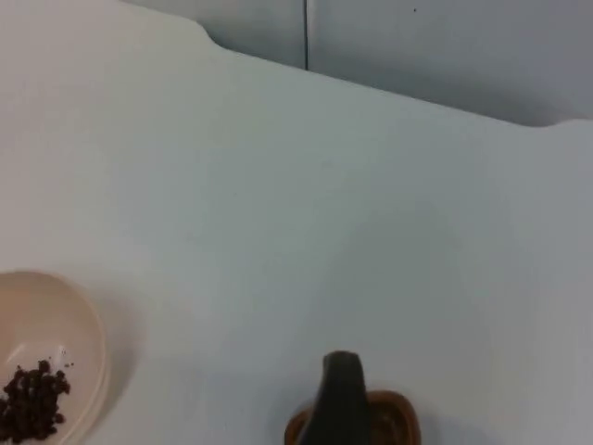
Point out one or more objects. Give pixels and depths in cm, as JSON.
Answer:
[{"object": "bowl", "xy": [78, 334], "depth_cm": 45.3}, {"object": "brown cup", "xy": [395, 418], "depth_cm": 40.2}]

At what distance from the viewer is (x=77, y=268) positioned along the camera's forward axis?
19.43 inches

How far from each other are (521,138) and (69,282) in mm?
423

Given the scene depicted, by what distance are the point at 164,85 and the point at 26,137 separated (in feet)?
0.482

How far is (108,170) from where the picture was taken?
54.6 centimetres

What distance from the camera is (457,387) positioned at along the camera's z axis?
43.1cm

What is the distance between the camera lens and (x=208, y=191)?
0.530 m

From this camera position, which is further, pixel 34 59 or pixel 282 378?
pixel 34 59

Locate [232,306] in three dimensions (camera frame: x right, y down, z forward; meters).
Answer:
(-0.053, 0.056, 0.471)

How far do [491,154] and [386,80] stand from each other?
0.463 ft

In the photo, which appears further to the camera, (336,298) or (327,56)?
(327,56)

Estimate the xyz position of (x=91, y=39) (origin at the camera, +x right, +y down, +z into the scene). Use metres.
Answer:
(-0.228, -0.223, 0.638)

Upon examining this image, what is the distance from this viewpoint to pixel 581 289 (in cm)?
46.7

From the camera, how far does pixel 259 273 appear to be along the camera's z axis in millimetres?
485

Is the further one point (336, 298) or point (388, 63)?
point (388, 63)

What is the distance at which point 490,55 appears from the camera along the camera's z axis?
528 mm

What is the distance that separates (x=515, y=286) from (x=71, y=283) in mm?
349

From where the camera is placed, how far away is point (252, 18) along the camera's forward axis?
602mm
